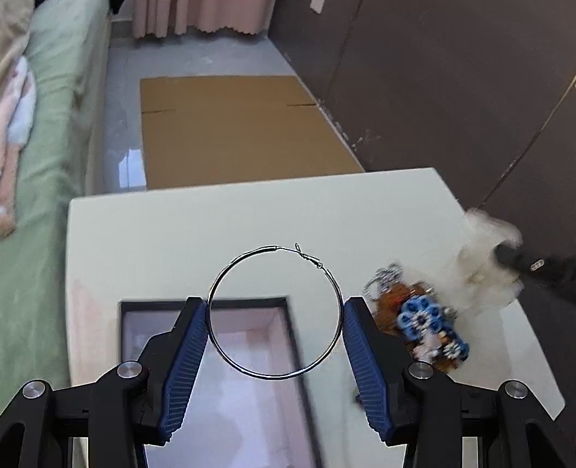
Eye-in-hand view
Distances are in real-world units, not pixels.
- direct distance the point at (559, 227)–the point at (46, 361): 32.0 in
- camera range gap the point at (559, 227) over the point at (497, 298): 11.2 in
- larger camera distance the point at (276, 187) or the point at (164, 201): The point at (276, 187)
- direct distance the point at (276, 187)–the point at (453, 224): 8.7 in
